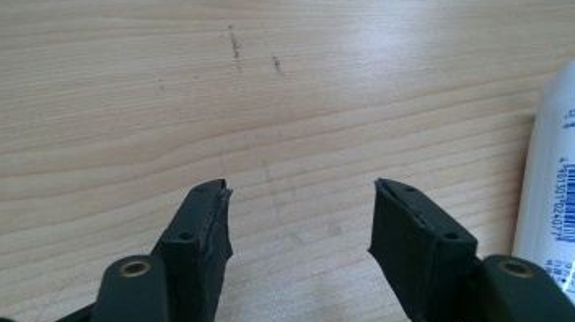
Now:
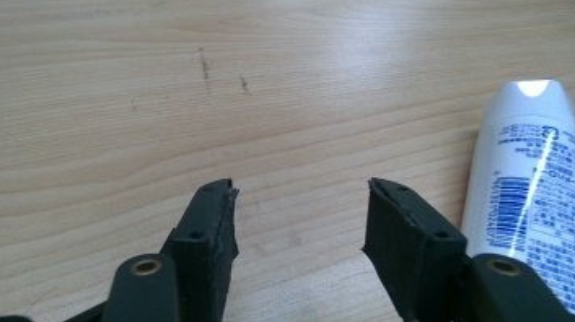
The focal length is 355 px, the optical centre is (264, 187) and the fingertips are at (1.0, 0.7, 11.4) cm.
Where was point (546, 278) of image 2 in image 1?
out of view
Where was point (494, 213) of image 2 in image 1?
[560, 205]
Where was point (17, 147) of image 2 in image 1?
[42, 127]
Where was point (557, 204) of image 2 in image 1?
out of view
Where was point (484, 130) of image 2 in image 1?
[543, 114]
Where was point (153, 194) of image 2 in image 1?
[183, 178]
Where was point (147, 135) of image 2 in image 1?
[176, 116]
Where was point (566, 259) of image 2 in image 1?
out of view
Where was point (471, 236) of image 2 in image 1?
[531, 230]
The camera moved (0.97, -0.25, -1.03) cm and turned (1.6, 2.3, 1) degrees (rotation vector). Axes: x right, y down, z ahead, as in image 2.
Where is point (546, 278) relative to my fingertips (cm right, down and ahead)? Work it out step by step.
Match in image 1: out of view, so can't triangulate
Depth by eye: about 12.7 cm
Right of the camera = (x - centre x) * depth / focal length = (546 - 264) * 12.7 / 355 = 10.1 cm
Down from the camera = (y - centre y) * depth / focal length = (278 - 187) * 12.7 / 355 = 3.3 cm
Offset = (right, down, depth) - fingertips = (10.1, 3.3, 12.7) - (1.0, 0.7, 11.4) = (9.1, 2.6, 1.3) cm
Between the fingers? no
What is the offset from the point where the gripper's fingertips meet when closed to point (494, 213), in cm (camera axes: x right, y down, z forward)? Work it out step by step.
Match in image 1: (560, 205)
Lens distortion: small
Without the rotation = (560, 205) rotated by (-1.6, -2.3, -1) degrees = (537, 209)
Shift in x = 537 - 494 = 43 px
Pixels from centre = 537 - 264 = 273 px
Depth = (focal length * move right - pixels from centre * move ahead) / shift = (355 * 0.97 - 273 * (-1.03)) / 43 = (344.35 - (-281.19)) / 43 = 625.54 / 43 = 14.5 cm
Right of the camera = (x - centre x) * depth / focal length = (494 - 264) * 14.5 / 355 = 9.4 cm
Down from the camera = (y - centre y) * depth / focal length = (213 - 187) * 14.5 / 355 = 1.1 cm
Offset = (right, down, depth) - fingertips = (9.4, 1.1, 14.5) - (1.0, 0.7, 11.4) = (8.4, 0.4, 3.1) cm
Between the fingers? no
